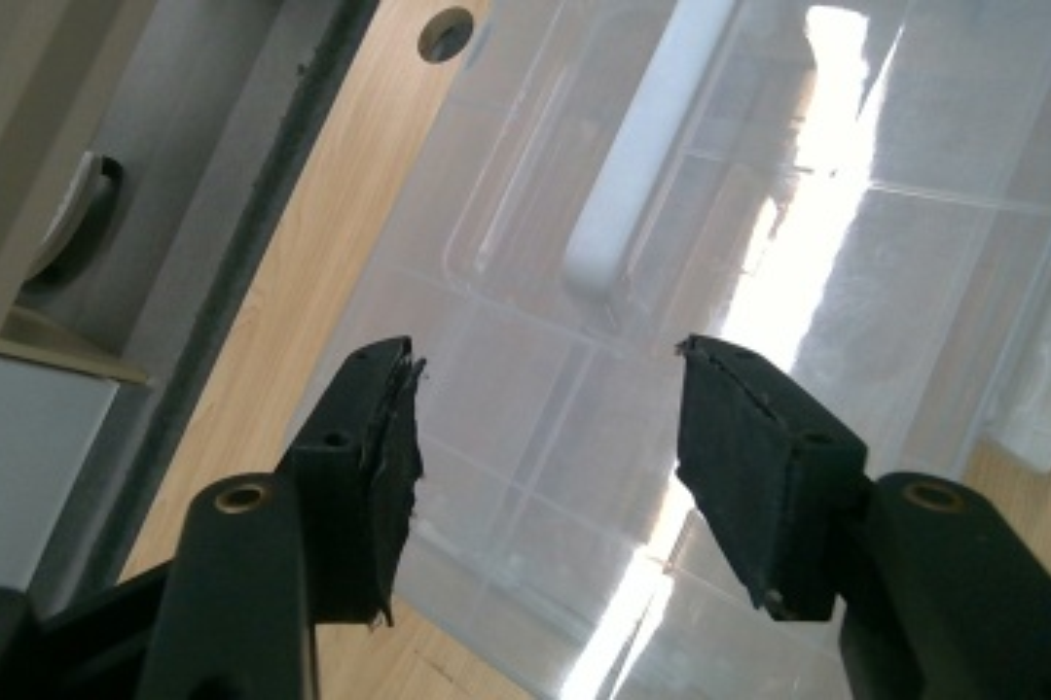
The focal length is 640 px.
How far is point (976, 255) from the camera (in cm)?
23.8
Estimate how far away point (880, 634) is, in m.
0.07
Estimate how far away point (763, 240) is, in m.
0.28
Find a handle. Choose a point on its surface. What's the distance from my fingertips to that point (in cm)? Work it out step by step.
Where the fingertips would meet: pixel (539, 390), depth ≈ 11.4 cm
Handle: pixel (640, 161), depth ≈ 13.7 cm
Ahead = object depth - fingertip depth = 13.7 - 11.4 = 2.3 cm
Right of the fingertips ≈ 2.4 cm
Down from the fingertips ≈ -4.8 cm
Distance = √(ahead² + right² + down²) = √(2.3² + 2.4² + (-4.8)²) = 5.8 cm
